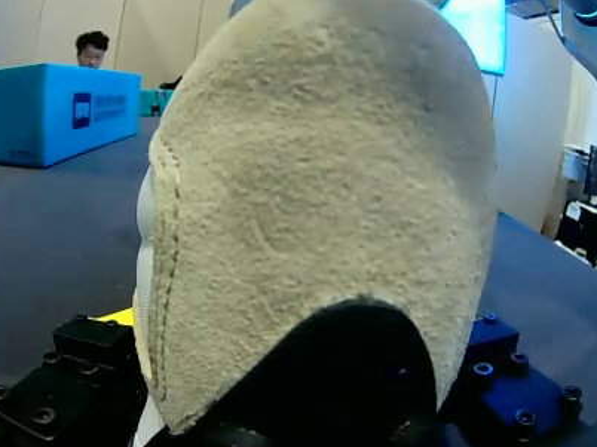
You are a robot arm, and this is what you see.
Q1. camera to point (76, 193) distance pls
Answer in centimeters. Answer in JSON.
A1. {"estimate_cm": 25.8}

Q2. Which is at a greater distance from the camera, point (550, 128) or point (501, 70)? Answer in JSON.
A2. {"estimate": "point (550, 128)"}

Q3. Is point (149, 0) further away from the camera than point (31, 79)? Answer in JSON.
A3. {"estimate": true}

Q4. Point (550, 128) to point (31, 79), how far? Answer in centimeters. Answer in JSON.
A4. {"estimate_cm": 304.3}

